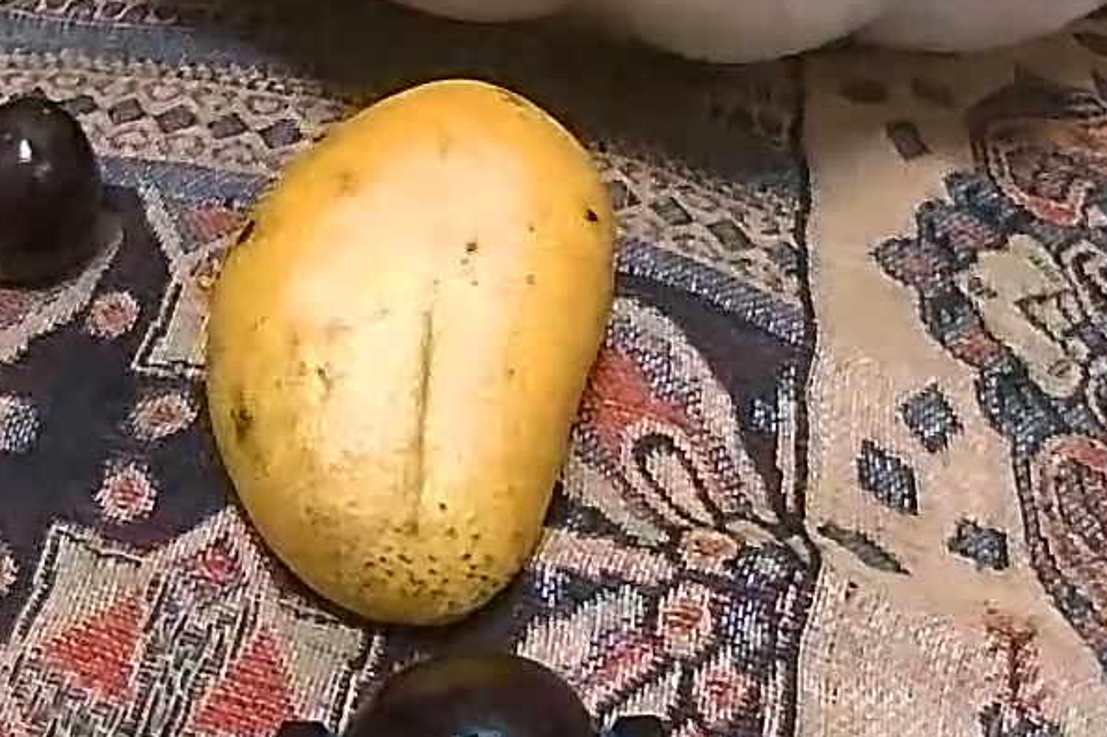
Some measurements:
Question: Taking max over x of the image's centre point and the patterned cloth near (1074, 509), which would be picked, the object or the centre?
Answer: the object

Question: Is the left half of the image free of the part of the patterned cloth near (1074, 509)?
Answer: yes

